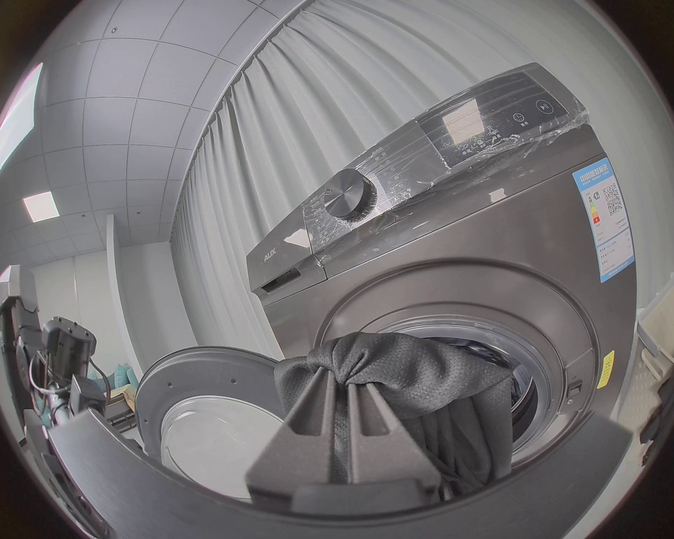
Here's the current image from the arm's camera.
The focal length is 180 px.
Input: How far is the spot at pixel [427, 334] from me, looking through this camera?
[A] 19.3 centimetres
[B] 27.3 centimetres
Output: [A]
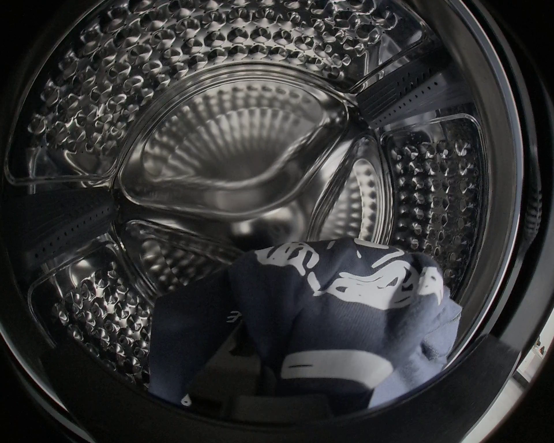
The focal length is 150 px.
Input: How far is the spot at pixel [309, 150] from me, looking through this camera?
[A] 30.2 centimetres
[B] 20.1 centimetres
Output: [B]
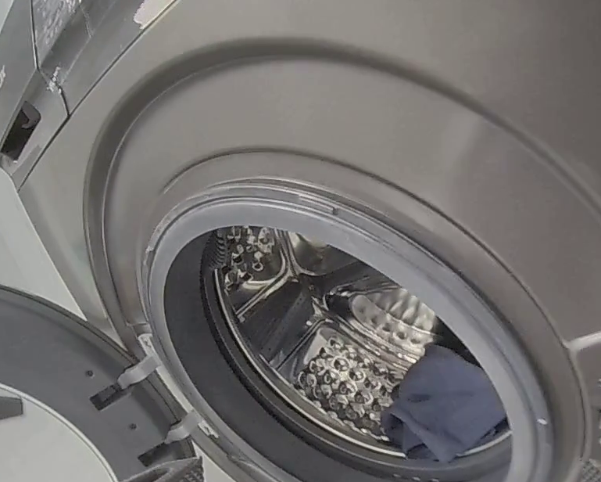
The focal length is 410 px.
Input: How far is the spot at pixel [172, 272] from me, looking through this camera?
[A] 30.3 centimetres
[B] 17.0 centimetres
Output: [A]
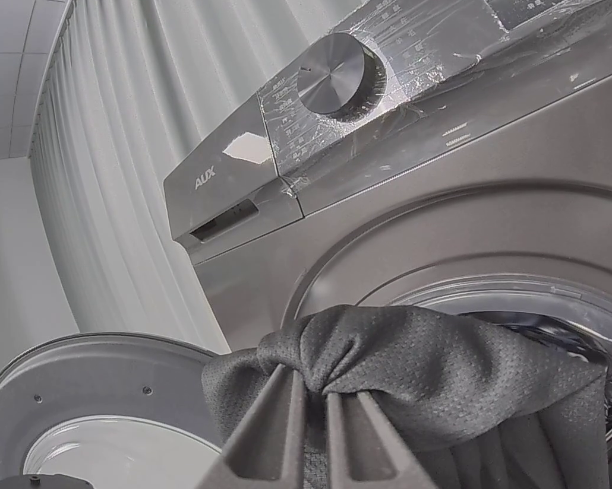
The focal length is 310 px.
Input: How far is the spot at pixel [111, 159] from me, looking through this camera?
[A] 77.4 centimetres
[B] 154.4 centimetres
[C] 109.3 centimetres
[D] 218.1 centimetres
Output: [B]
